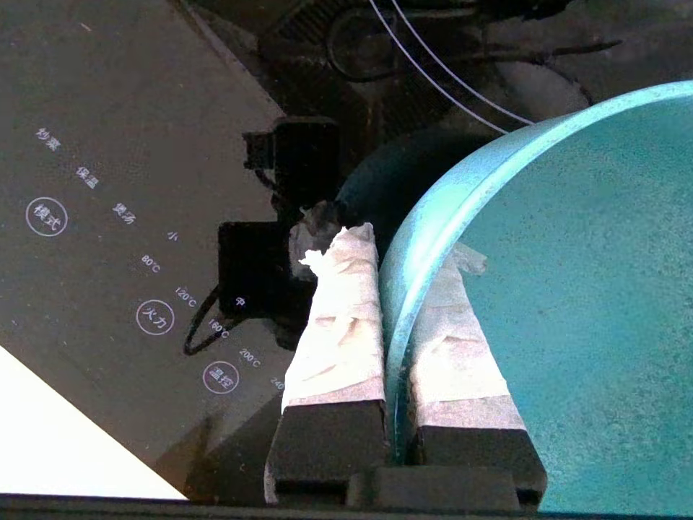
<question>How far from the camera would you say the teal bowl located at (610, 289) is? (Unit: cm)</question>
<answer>15.9 cm</answer>
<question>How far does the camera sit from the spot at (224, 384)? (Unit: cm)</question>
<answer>16.3 cm</answer>
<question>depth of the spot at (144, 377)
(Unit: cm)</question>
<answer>15.2 cm</answer>
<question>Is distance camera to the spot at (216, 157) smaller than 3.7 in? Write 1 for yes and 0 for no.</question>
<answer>0</answer>
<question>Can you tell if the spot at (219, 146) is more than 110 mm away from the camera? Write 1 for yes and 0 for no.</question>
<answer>1</answer>
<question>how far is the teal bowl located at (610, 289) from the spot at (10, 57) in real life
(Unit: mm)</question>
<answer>218 mm</answer>
